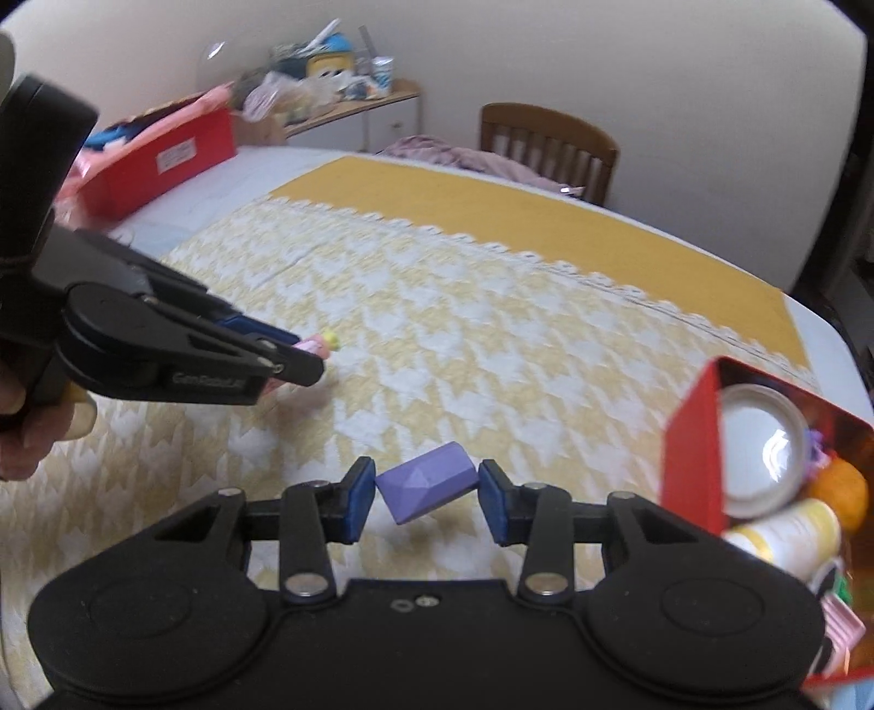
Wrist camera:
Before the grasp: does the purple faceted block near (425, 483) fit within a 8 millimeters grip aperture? no
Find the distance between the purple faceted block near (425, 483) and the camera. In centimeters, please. 13.8 centimeters
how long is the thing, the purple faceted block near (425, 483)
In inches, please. 1.3 inches
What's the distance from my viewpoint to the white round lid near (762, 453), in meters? 0.160 meters
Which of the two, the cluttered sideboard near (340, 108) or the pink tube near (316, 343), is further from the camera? the cluttered sideboard
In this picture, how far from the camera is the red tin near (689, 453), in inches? 7.1 inches
